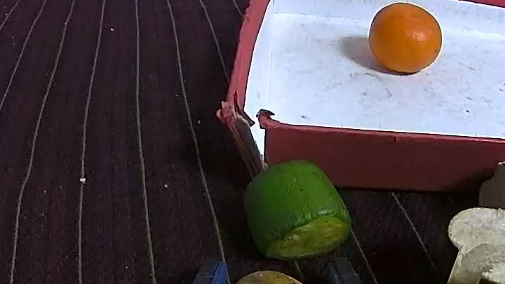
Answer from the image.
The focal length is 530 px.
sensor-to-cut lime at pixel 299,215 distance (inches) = 6.6
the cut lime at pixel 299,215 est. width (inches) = 1.3
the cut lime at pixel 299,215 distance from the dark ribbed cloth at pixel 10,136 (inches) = 6.0
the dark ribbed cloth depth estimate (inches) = 9.0
